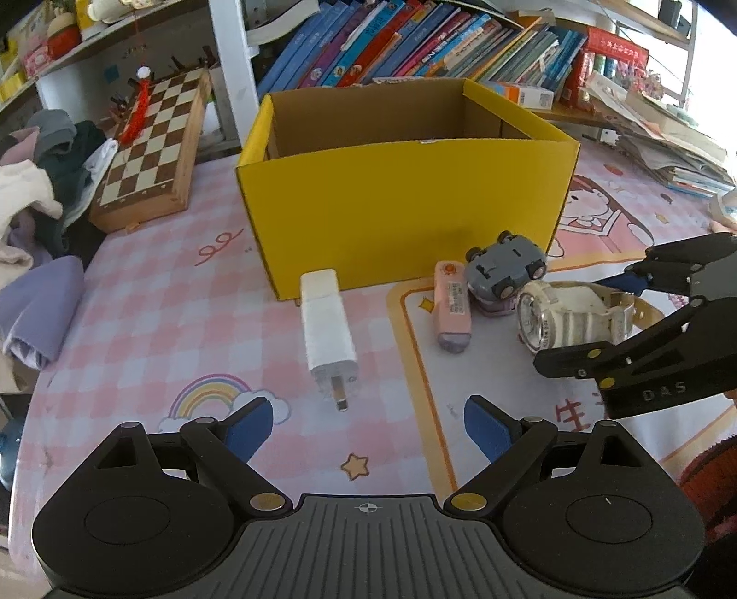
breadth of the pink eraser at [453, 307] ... 2.6 centimeters
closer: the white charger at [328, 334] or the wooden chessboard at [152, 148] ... The white charger
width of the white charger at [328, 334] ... 2.7 centimeters
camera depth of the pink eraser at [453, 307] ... 23.5 centimeters
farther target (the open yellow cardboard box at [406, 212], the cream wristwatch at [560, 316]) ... The open yellow cardboard box
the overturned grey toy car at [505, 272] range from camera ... 22.1 centimeters
